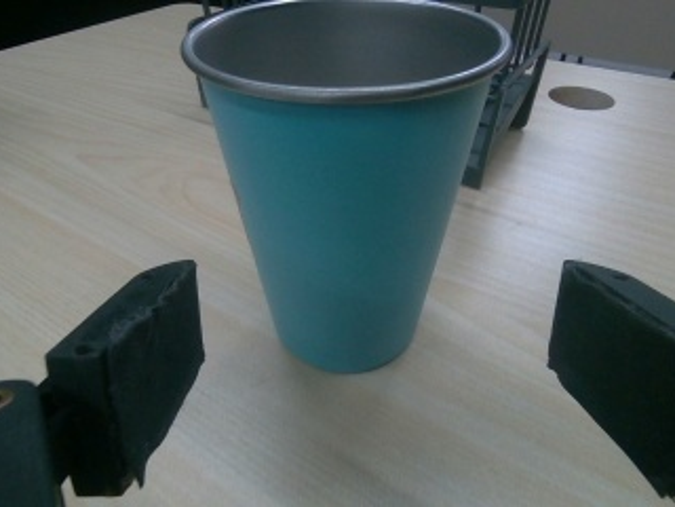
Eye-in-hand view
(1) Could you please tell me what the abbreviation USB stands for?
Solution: Universal Serial Bus.
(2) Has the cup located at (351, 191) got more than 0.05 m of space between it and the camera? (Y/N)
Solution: Y
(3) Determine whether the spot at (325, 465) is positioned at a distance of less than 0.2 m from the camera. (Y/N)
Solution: Y
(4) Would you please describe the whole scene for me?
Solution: A teal cup with a silvery interior stands on a light wood-grain table, between two dark gripper jaws at the sides of the view. Behind it is a dark rack with slats, and a round brownish spot can be seen on the tabletop to the right.
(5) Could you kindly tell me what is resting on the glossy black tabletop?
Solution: The tabletop is actually light wood-grain, and a cup and a dark slatted rack are on it.
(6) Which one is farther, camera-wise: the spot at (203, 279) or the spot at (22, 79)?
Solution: spot at (22, 79)
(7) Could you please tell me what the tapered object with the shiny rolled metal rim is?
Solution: A cup.
